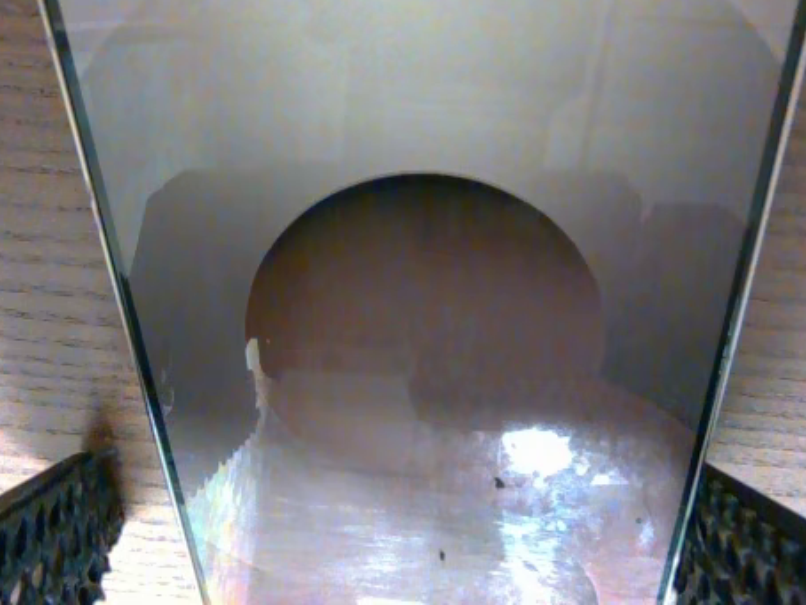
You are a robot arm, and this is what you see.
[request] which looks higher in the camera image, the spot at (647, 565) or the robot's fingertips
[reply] The robot's fingertips.
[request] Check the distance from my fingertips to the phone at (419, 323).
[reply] About 0.031 m.
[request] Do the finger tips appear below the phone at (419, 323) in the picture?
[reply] Yes.
